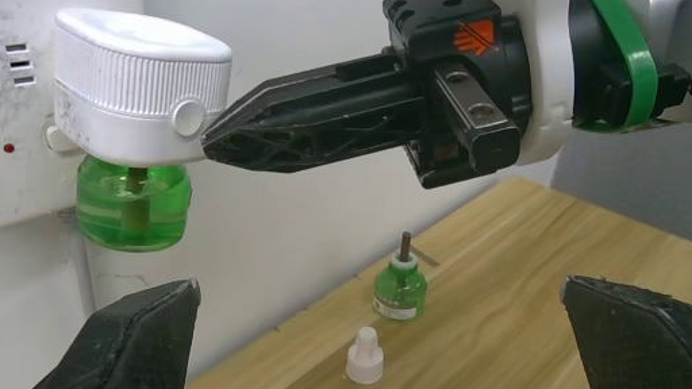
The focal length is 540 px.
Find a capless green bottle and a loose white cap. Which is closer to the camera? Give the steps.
Capless green bottle: pixel (399, 287), depth ≈ 46.7 cm
Loose white cap: pixel (364, 355), depth ≈ 42.0 cm
Depths: 42.0 < 46.7
Answer: loose white cap
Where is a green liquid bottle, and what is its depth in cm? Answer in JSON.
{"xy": [133, 201], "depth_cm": 20.5}
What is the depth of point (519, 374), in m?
0.432
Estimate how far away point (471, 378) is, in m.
0.431
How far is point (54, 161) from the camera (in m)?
0.239
